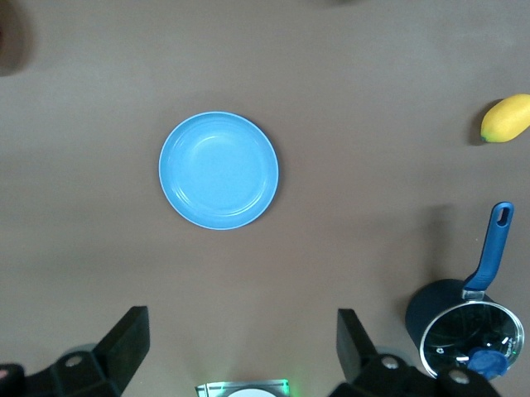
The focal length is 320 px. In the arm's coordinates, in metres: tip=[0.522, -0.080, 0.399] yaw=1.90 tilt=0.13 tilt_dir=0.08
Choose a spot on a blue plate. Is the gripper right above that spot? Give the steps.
Blue plate: at (218, 170)
Spot straight below the gripper: (265, 179)
Error right in the picture ≈ -0.082 m
Error up in the picture ≈ 0.013 m
Picture right, in the arm's axes = (cos(yaw), sin(yaw)) = (cos(1.90), sin(1.90)) = (-0.323, 0.946)
Picture up, in the arm's axes = (-sin(yaw), cos(yaw)) = (-0.946, -0.323)
Move = error right × picture right + error up × picture up = -0.082 × (-0.323, 0.946) + 0.013 × (-0.946, -0.323) = (0.014, -0.082) m
New position = tip + move = (0.522, -0.080) + (0.014, -0.082) = (0.536, -0.162) m
Distance to move = √(0.014² + (-0.082)²) = 0.083 m
Lined up (within 0.02 m)? 0.083 ≥ 0.02, so no
